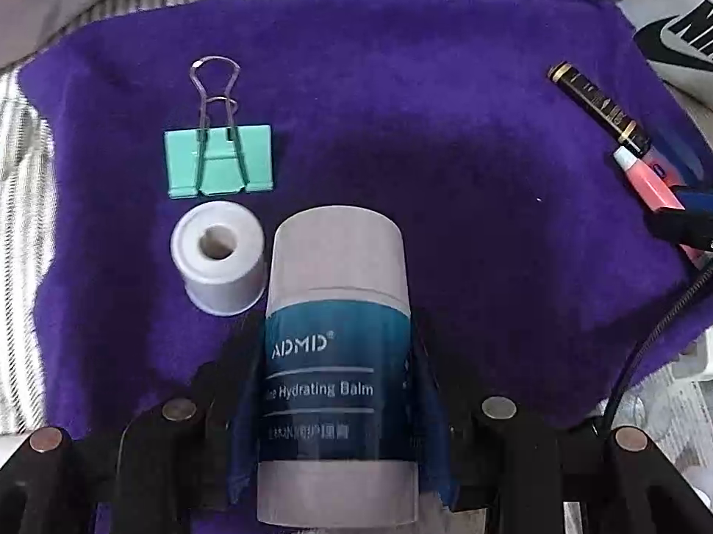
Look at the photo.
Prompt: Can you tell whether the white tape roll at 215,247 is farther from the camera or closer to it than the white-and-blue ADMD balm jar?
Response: Farther

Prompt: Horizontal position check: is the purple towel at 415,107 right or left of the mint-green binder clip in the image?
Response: Right

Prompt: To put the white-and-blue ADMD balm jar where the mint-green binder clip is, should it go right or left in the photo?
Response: Left

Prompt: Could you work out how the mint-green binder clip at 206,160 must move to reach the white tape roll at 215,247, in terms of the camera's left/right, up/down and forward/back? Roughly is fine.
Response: Right 12 mm, down 31 mm and back 29 mm

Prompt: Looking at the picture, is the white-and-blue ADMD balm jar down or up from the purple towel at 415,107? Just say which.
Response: Down

